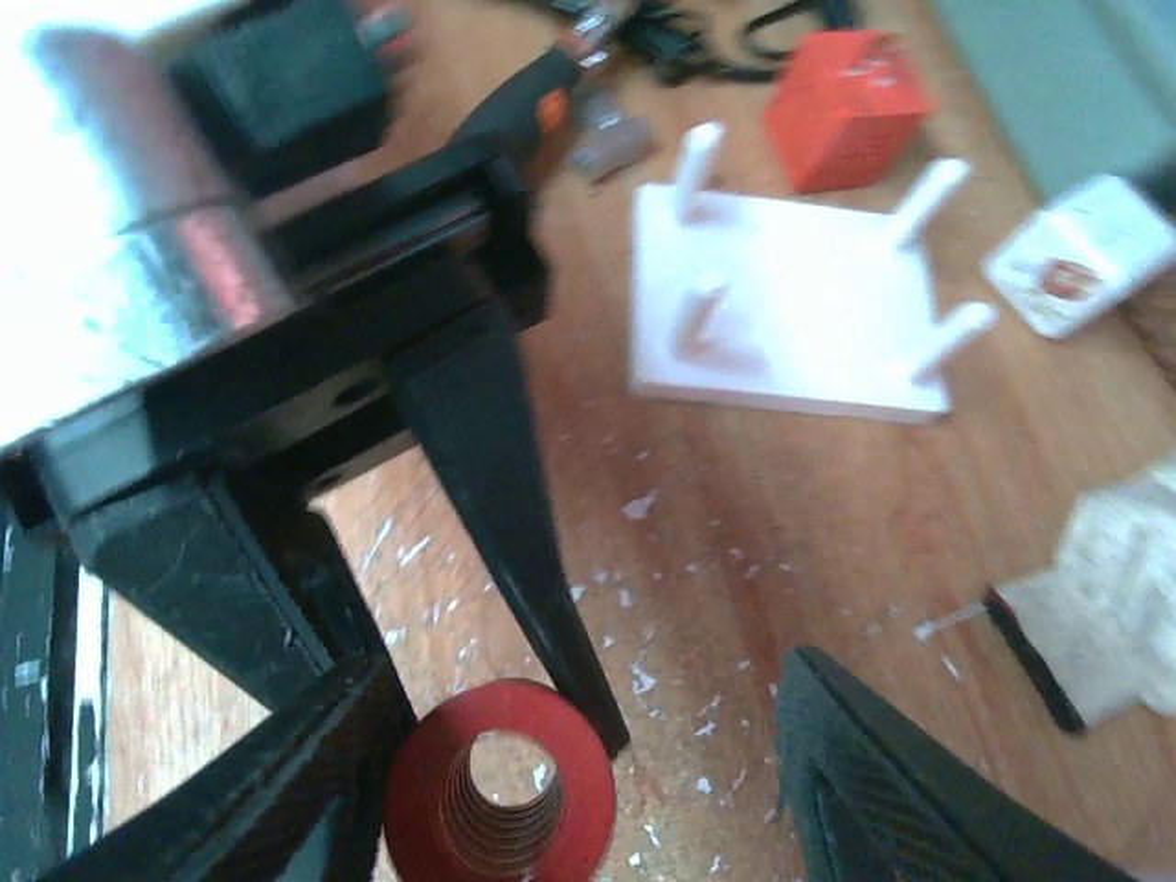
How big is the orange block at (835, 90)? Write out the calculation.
Physical size ≈ 8.8 cm
Edges: (808, 35), (879, 176)
Size in pixels = √((879 − 808)² + (176 − 35)²) = 158 px
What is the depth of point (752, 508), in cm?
34.0
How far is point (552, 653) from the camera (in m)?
0.12
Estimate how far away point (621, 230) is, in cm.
39.1
